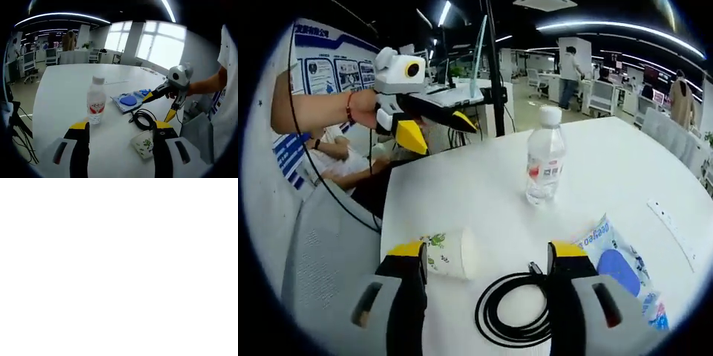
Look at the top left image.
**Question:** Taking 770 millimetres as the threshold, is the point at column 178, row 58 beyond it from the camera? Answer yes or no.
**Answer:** Yes

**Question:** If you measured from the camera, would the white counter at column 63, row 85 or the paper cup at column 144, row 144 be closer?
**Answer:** It's the paper cup.

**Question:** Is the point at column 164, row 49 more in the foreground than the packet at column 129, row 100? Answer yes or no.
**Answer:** No

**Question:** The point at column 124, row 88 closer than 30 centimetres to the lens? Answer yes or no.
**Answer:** No

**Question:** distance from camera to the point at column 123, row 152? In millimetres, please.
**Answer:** I'd say 181 millimetres.

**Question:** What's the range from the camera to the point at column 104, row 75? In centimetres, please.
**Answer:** The camera is 70.9 centimetres from the point at column 104, row 75.

